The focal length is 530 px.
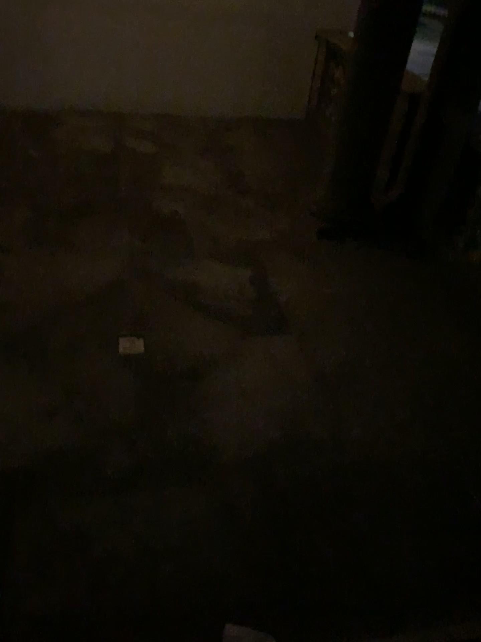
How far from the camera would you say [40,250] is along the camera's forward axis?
371 cm

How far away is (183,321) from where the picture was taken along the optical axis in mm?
3234

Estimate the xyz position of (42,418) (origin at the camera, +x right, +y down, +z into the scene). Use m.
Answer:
(-0.94, 0.50, 2.52)

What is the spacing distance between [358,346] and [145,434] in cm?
141

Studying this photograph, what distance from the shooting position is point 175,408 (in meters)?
2.66

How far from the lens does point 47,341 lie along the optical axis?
2.95 meters

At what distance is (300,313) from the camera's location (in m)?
3.41

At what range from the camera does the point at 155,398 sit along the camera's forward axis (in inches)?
106

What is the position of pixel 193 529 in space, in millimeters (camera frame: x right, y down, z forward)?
(-189, 870, 2145)

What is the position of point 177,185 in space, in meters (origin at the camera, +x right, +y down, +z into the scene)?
(-0.56, -1.16, 4.78)

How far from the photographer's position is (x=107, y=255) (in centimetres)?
374

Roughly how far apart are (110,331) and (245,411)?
962 mm

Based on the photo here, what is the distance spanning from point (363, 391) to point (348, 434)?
338 mm

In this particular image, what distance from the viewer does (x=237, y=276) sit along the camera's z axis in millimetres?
3703

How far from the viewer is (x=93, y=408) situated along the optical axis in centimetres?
260

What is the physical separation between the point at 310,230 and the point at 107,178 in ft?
6.17

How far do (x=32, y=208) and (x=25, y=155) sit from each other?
1.04 meters
